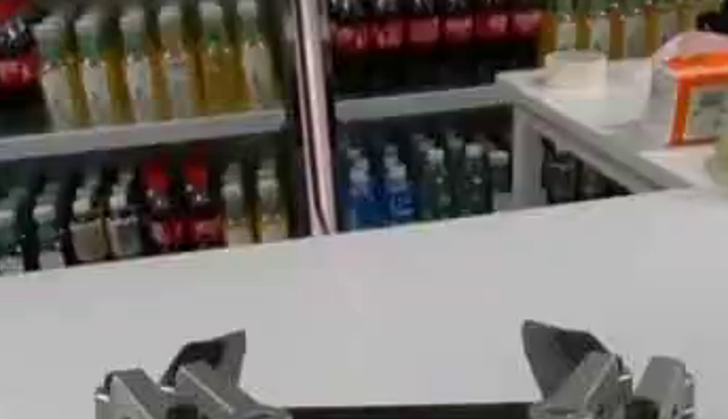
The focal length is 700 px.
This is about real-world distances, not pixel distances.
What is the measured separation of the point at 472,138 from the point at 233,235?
1.879ft

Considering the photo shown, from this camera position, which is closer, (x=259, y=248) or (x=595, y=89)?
(x=259, y=248)

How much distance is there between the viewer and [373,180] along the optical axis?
1.469 metres

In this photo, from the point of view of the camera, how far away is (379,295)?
533 mm

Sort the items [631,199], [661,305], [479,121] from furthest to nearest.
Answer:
1. [479,121]
2. [631,199]
3. [661,305]

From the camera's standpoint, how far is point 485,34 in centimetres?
137.0

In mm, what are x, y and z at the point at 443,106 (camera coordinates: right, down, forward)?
(158, -205, 1396)

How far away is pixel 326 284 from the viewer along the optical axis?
551 millimetres

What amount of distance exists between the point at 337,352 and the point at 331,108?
844 mm

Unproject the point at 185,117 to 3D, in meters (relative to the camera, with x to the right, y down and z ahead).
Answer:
(-0.336, -0.173, 1.319)

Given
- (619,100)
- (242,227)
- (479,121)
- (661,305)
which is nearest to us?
(661,305)

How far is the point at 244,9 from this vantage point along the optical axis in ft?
4.241

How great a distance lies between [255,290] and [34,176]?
3.802 feet

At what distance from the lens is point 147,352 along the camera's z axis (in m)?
0.479

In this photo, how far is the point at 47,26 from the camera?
4.120 feet

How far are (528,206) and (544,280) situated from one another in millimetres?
755

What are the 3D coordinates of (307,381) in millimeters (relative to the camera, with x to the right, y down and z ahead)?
(-35, 107, 438)

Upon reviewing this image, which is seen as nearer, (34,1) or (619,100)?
(619,100)

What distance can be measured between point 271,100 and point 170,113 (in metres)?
0.191

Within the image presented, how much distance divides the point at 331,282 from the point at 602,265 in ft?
0.709

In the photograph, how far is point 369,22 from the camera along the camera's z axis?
4.395 ft

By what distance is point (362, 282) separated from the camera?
0.552 metres

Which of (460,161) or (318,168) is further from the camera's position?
(460,161)
